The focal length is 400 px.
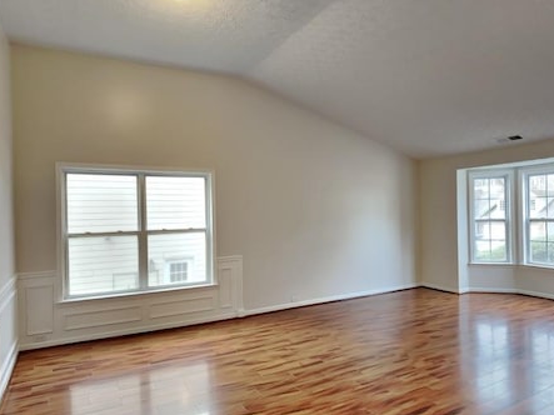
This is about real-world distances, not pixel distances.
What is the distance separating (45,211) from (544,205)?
6.77 m

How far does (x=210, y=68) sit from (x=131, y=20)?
1326mm

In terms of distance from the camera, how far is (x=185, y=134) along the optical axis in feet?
16.1

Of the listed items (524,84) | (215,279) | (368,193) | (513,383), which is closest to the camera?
(513,383)

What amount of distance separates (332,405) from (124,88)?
154 inches

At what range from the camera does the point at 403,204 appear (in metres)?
6.81

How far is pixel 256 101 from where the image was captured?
5.40m

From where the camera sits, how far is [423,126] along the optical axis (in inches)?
218

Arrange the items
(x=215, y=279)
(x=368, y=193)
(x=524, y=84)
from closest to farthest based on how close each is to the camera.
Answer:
(x=524, y=84)
(x=215, y=279)
(x=368, y=193)

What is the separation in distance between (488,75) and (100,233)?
4.42 m

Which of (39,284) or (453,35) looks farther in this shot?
(39,284)

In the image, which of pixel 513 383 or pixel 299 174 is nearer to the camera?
pixel 513 383

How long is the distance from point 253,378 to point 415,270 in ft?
14.8

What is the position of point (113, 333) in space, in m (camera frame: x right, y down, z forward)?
(-1.83, 1.40, 4.48)

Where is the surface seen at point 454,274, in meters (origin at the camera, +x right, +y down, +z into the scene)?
(2.88, 1.08, 6.42)

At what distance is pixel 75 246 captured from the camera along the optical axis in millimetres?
4367

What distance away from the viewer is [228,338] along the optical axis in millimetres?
4381

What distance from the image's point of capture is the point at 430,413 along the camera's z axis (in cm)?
266

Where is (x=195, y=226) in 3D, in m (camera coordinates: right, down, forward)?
(-1.01, 0.24, 5.01)

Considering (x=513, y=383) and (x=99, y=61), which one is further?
(x=99, y=61)

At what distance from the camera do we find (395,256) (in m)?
6.71

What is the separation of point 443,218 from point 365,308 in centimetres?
223

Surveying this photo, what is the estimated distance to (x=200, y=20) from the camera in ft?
12.0
